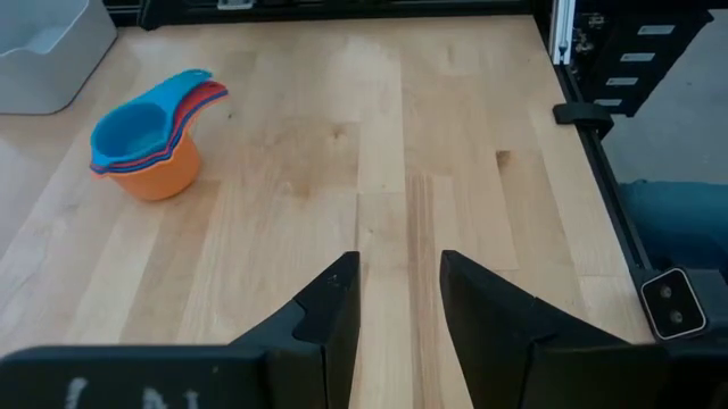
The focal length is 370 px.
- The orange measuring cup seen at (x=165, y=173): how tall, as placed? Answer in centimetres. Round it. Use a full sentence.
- The orange measuring cup seen at (x=165, y=173) stands 6 cm high.
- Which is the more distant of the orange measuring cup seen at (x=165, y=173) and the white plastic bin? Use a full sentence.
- Between the orange measuring cup seen at (x=165, y=173) and the white plastic bin, the object deeper in the scene is the white plastic bin.
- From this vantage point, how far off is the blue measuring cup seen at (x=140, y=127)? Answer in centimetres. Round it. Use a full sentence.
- Judging by eye, the blue measuring cup seen at (x=140, y=127) is 35 cm from the camera.
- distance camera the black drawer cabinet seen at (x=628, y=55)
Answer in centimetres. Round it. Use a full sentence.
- The depth at the black drawer cabinet seen at (x=628, y=55) is 54 cm.
